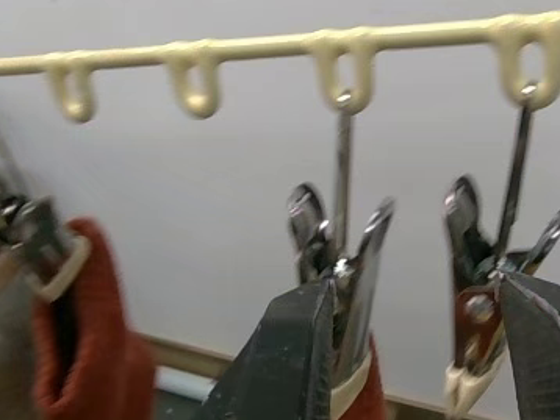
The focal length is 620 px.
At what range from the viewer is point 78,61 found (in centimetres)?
20.8

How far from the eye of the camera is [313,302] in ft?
0.287

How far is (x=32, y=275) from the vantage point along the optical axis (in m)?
0.209

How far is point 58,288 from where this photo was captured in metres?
0.212

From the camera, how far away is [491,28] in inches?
6.23

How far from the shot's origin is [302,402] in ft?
0.223

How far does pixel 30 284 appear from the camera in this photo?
0.217 metres

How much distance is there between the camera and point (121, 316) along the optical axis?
0.760ft
